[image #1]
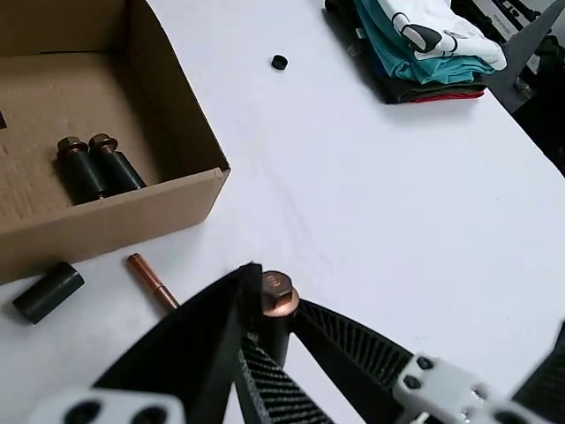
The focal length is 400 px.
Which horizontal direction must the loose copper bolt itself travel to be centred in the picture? Right
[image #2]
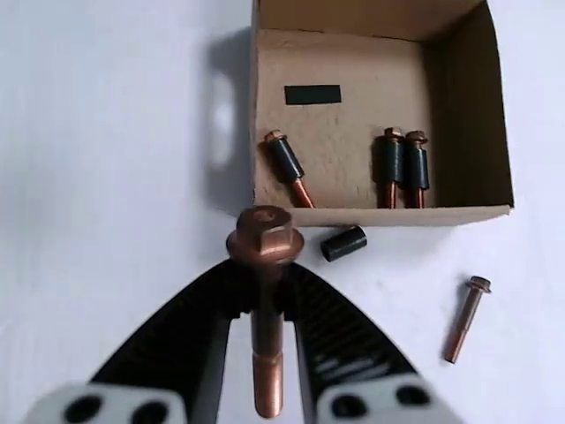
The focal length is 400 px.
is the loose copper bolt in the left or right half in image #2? Right
